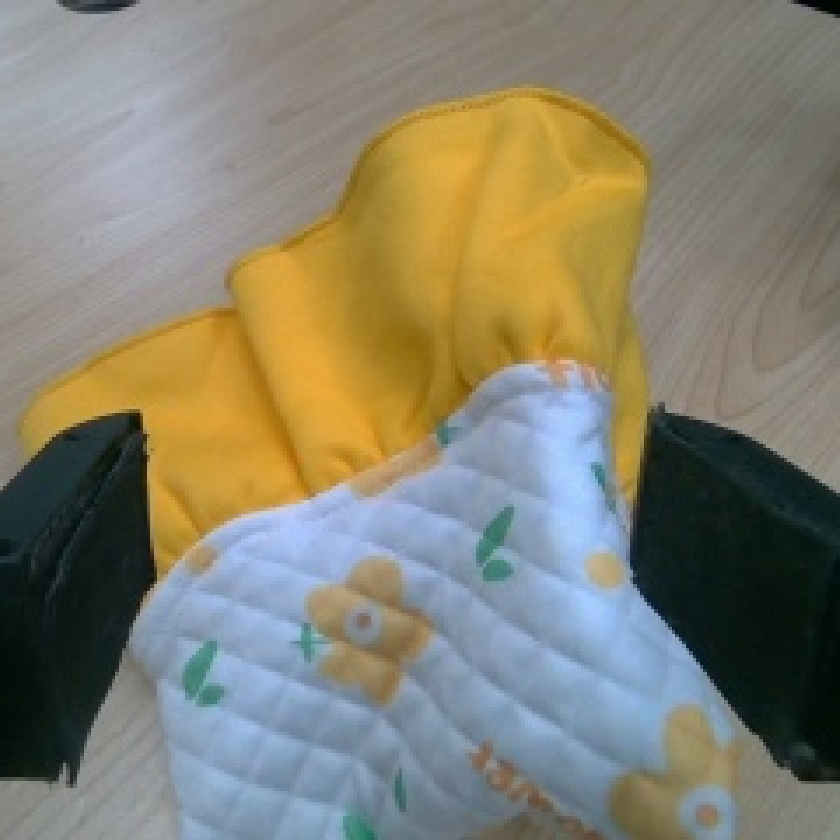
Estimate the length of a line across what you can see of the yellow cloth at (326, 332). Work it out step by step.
Actual size ≈ 14.8 cm
Endpoints: (65, 376), (628, 283)
Apparent size = sqrt((628 - 65)^2 + (376 - 283)^2) = 571 px
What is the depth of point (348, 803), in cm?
16.3
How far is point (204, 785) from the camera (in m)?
0.168
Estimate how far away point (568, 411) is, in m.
0.144
